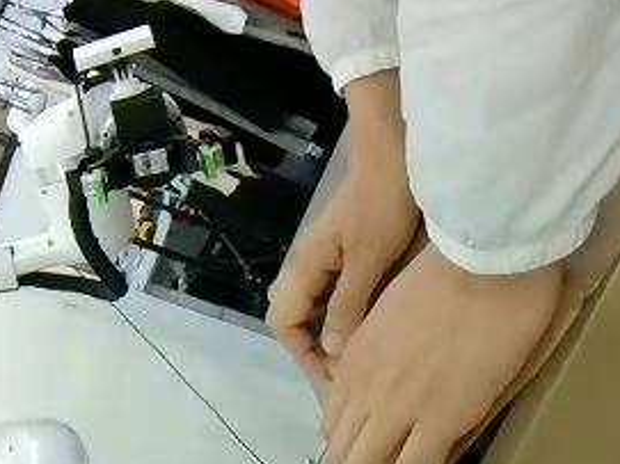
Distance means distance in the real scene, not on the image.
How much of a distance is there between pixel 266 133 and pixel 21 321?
72.3 cm

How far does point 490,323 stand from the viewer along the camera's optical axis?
1.151 feet

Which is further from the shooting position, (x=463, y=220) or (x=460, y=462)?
(x=460, y=462)

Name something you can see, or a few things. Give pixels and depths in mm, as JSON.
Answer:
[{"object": "box", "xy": [618, 398], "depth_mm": 356}]

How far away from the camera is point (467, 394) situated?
1.167 feet

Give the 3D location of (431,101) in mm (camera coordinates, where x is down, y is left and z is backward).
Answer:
(-51, -45, -315)

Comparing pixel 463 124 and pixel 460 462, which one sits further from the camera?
pixel 460 462

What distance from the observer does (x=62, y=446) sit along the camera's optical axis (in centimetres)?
90.3

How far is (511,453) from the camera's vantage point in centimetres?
35.6

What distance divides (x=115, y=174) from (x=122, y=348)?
1.134 m

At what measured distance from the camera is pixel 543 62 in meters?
0.287

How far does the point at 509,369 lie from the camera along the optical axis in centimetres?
35.3

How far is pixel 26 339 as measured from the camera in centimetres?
176.4

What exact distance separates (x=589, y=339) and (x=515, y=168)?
0.088 meters

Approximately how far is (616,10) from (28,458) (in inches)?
31.43

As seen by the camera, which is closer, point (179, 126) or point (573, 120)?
point (573, 120)

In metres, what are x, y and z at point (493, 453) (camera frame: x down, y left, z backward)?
(0.102, -0.084, -0.367)

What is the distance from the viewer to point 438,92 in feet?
1.022
